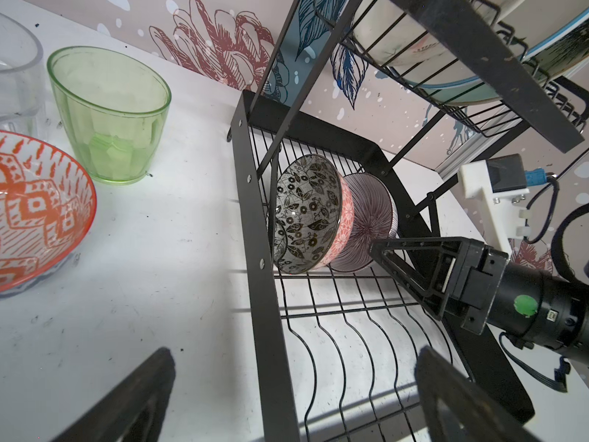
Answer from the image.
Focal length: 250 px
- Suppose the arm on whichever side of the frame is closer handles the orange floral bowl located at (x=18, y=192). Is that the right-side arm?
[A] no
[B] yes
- A
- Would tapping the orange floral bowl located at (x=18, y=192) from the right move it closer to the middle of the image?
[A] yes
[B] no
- B
